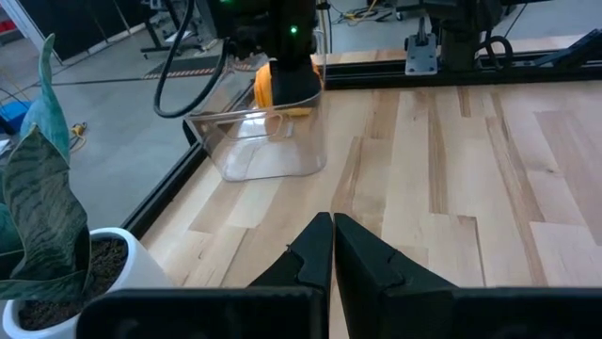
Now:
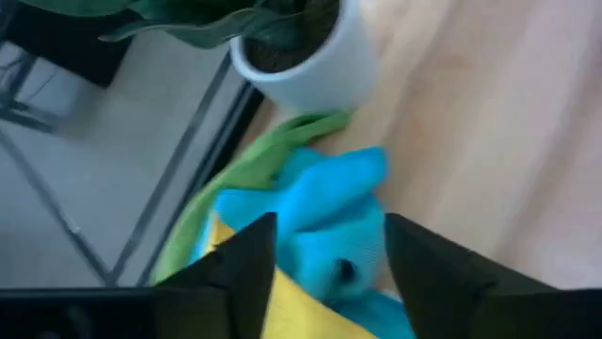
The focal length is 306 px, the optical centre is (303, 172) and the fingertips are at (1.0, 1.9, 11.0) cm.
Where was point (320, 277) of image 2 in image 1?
out of view
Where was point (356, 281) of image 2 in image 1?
out of view
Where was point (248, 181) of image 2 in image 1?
out of view
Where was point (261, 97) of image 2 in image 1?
out of view
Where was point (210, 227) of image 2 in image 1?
out of view
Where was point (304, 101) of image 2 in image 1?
out of view
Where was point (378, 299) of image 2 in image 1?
out of view
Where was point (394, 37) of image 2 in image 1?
[191, 275]
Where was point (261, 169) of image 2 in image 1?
out of view
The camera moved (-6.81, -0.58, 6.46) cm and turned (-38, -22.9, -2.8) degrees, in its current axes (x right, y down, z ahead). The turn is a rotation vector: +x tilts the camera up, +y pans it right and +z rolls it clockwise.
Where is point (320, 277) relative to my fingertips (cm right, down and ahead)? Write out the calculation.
Same point in image 1: out of view, so can't triangulate
Depth ≈ 18.6 cm
Right of the camera = (x - centre x) · depth / focal length = (320 - 303) · 18.6 / 306 = 1.0 cm
Down from the camera = (y - centre y) · depth / focal length = (277 - 172) · 18.6 / 306 = 6.4 cm
Offset = (right, down, depth) - fingertips = (1.0, 6.4, 18.6) - (1.0, 1.9, 11.0) = (0.0, 4.5, 7.6) cm
Between the fingers? no
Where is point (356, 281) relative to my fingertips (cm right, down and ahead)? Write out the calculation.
Same point in image 1: out of view, so can't triangulate
Depth ≈ 19.4 cm
Right of the camera = (x - centre x) · depth / focal length = (356 - 303) · 19.4 / 306 = 3.4 cm
Down from the camera = (y - centre y) · depth / focal length = (281 - 172) · 19.4 / 306 = 6.9 cm
Offset = (right, down, depth) - fingertips = (3.4, 6.9, 19.4) - (1.0, 1.9, 11.0) = (2.4, 5.0, 8.4) cm
Between the fingers? no
